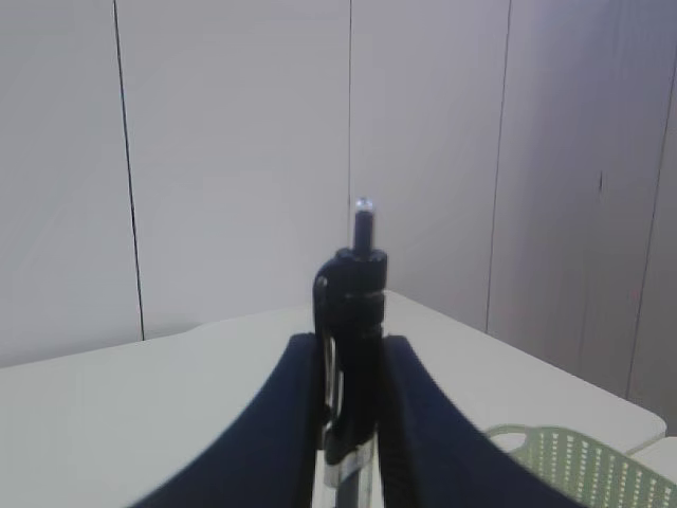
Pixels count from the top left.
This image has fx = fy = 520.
Does the spot at pixel (390, 66) lie farther from the camera than the spot at pixel (348, 423)? Return a boolean. True
Please tell me the depth of the spot at pixel (379, 32) as seen from the camera. Report lengths in centimeters. 99.3 cm.
Report the depth value at the spot at pixel (461, 264). Report lengths in centimeters. 122.2 cm.
Of the spot at pixel (463, 417) and the spot at pixel (496, 251), which has the smaller depth? The spot at pixel (463, 417).
More than 200 cm between the camera and the spot at pixel (453, 306)? Return a boolean. False
Say how far the spot at pixel (461, 264) is from the spot at pixel (379, 32). Report lengths in centimeters. 55.0 cm.
how far away is the spot at pixel (453, 306) from the spot at pixel (390, 66)
Report lengths in centimeters. 56.9 cm.
